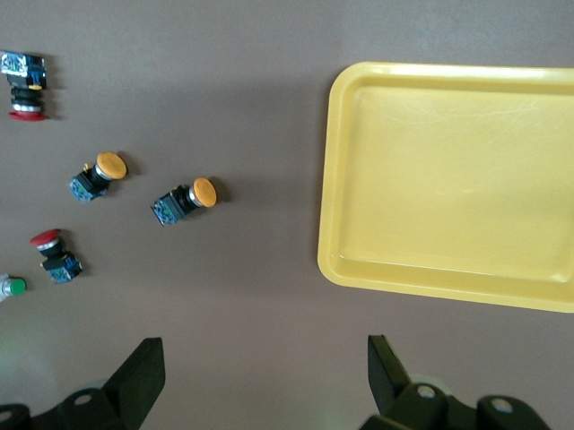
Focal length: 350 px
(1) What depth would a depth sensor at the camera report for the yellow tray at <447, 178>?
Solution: about 39.5 centimetres
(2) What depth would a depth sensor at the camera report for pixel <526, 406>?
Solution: about 9.6 centimetres
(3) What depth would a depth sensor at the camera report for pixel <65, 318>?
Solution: about 59.6 centimetres
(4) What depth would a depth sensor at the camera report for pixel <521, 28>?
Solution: about 33.0 centimetres
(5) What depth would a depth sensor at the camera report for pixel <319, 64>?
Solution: about 37.3 centimetres
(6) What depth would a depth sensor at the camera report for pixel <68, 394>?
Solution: about 67.7 centimetres
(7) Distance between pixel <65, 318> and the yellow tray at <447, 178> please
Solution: about 64.2 centimetres
